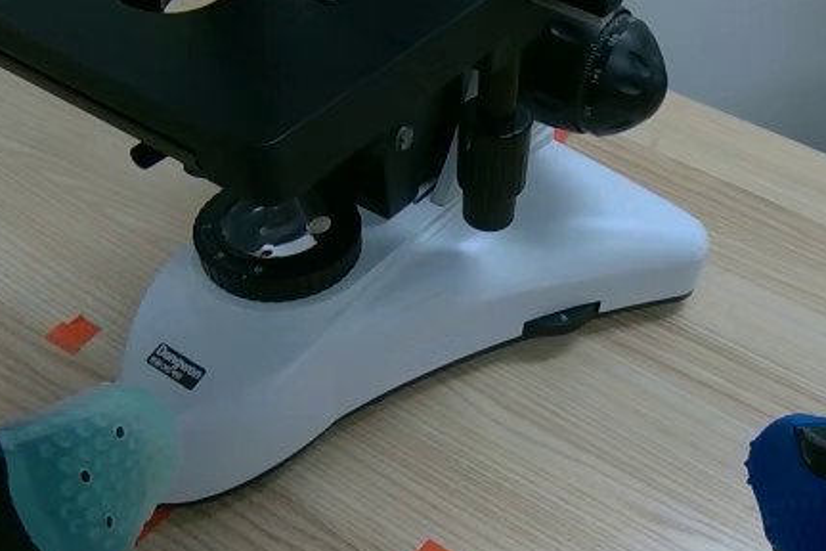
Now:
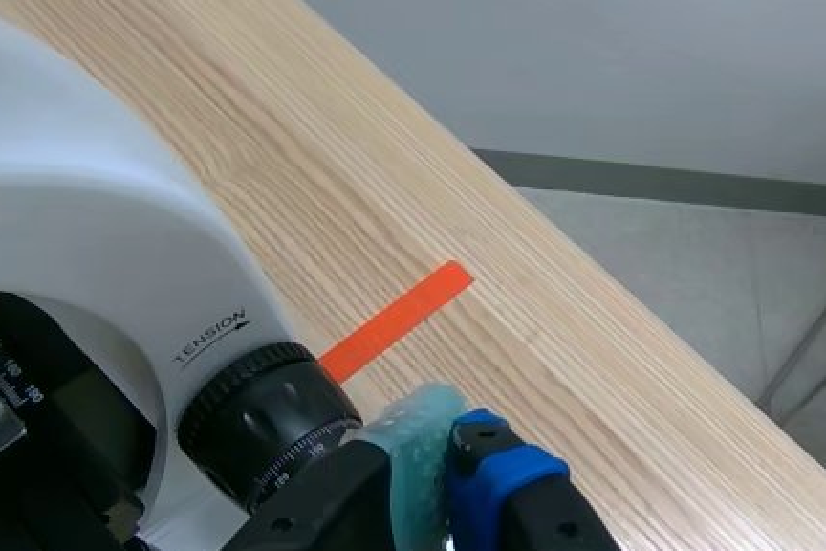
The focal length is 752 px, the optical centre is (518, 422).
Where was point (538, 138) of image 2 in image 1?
hidden
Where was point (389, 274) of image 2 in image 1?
hidden
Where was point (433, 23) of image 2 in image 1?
hidden
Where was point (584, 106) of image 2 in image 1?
hidden
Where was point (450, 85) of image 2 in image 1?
hidden
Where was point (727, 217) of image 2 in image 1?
hidden
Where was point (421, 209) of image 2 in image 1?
hidden
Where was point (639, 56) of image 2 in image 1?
hidden
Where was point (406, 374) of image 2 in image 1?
hidden
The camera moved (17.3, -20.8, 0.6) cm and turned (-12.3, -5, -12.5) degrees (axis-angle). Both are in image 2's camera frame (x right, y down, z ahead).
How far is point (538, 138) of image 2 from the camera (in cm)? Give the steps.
Same point in image 1: hidden, so can't triangulate
Estimated depth ≈ 126.4 cm
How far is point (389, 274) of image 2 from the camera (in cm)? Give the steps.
Same point in image 1: hidden, so can't triangulate
Estimated depth ≈ 43.5 cm
